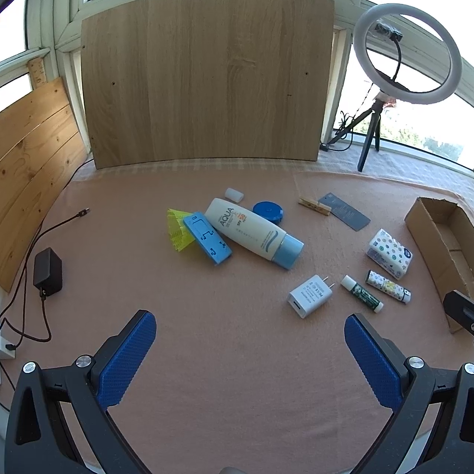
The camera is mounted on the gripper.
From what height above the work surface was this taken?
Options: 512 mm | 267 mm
267 mm
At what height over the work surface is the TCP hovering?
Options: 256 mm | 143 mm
143 mm
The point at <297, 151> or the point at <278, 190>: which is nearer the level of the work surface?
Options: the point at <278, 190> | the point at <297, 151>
the point at <278, 190>
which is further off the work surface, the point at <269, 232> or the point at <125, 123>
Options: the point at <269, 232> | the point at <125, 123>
the point at <125, 123>
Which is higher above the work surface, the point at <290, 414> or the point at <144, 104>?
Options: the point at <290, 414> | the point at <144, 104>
the point at <144, 104>
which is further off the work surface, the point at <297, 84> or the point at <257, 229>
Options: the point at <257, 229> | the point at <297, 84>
the point at <297, 84>
